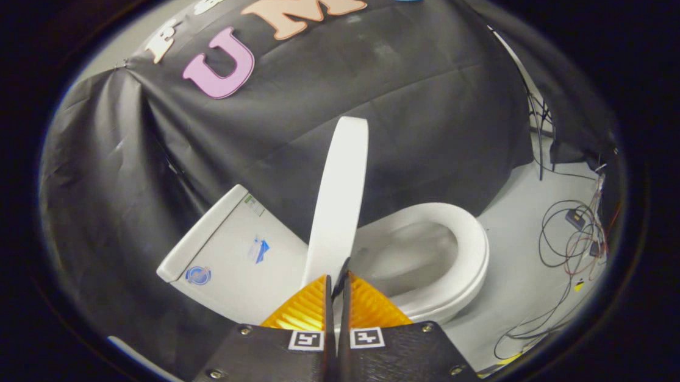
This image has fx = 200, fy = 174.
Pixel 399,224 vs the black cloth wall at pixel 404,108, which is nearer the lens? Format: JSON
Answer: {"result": "pixel 399,224"}
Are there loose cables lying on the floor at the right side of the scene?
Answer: Yes, several loose cables are lying on the floor at the right side.
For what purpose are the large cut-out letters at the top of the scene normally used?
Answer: They are normally used to spell out words for display or decoration.
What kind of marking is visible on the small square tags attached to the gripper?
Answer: The tags bear black-and-white, blocky fiducial-style patterns.
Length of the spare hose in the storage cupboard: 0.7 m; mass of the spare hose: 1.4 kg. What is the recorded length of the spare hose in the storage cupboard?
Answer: The recorded length of the spare hose is 0.7 m.
